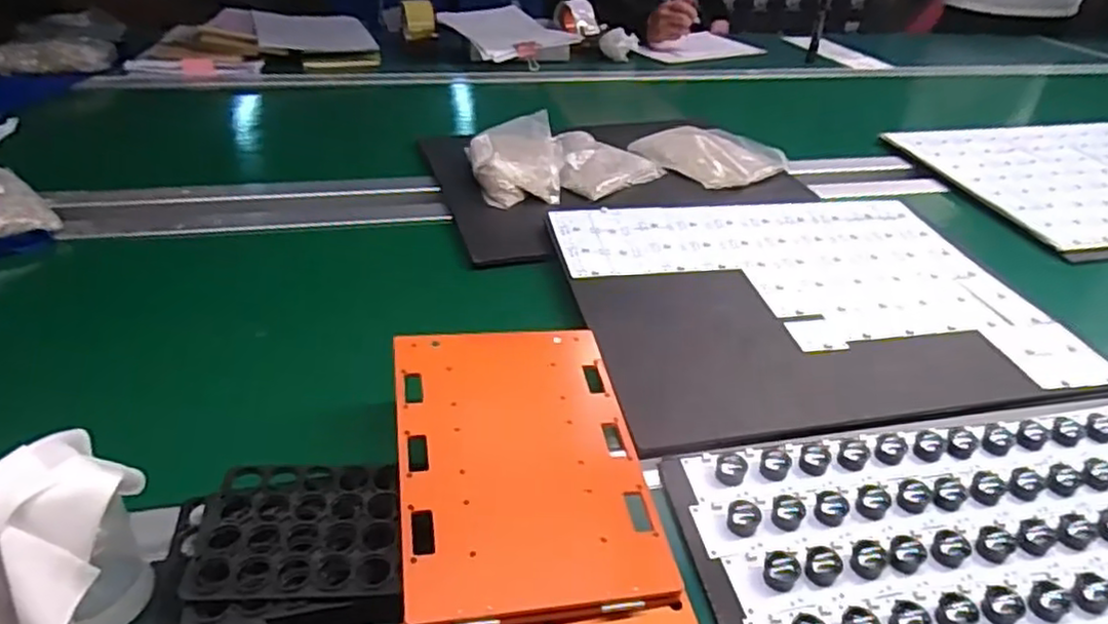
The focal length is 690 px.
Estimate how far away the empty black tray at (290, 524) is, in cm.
44.6
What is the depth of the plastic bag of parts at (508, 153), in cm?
92.3
